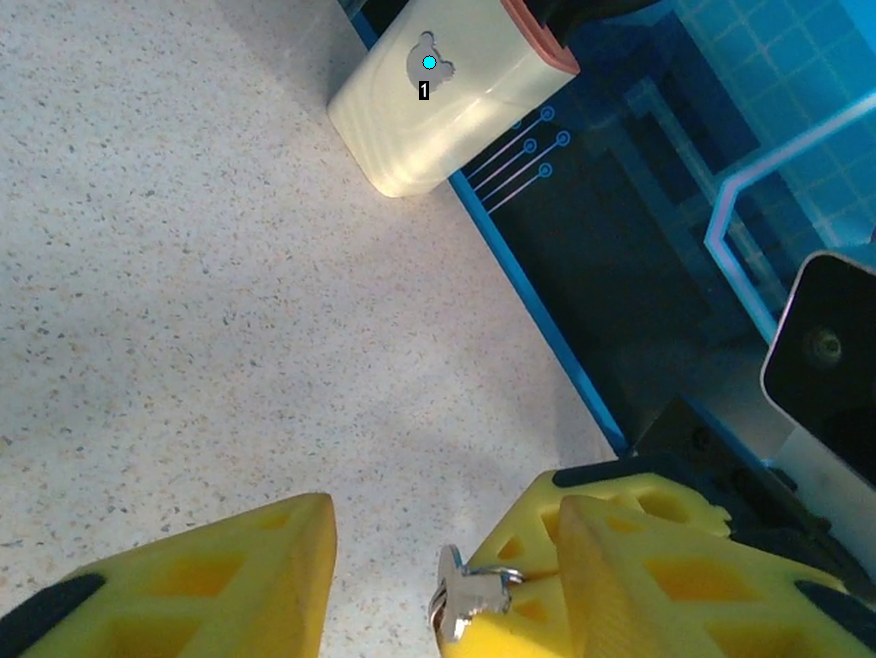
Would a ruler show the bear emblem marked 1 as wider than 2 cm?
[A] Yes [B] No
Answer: A
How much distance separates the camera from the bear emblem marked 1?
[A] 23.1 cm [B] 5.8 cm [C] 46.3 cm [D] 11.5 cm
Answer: C
